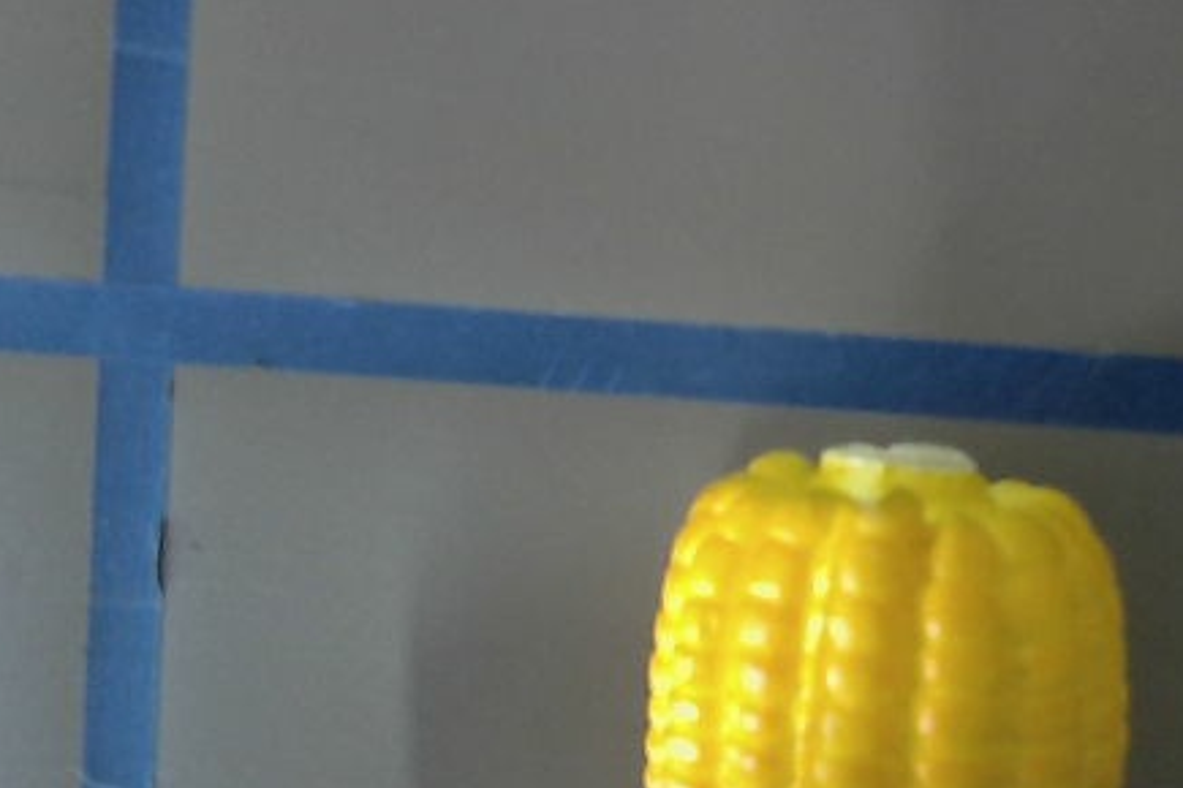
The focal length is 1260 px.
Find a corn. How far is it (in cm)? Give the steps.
Position in the image: (887, 675)
Edges: (644, 752), (1119, 780)
Size in the image = sqrt((1119 - 644)^2 + (780 - 752)^2) = 476 px
True size: about 4.8 cm
Depth = focal length * true size / size in the image = 1260 * 4.8 / 476 = 12.7 cm
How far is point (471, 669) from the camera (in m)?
0.17
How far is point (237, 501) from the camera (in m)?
0.17
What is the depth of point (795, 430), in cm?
16.2
